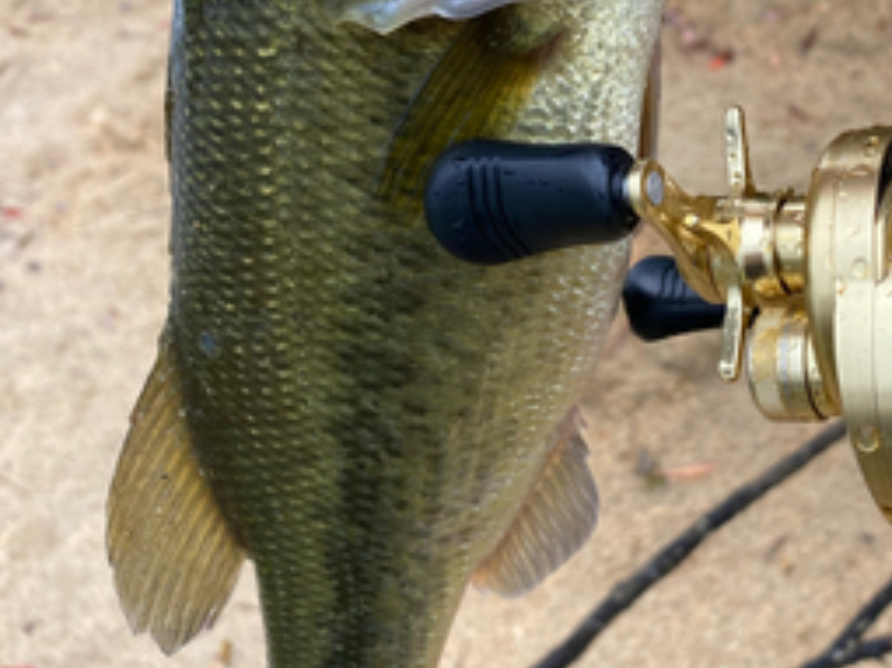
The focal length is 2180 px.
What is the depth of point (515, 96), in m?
0.349
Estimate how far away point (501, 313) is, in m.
0.366
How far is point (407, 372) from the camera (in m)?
0.370
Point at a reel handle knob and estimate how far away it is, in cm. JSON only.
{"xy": [526, 197], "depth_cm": 29.6}
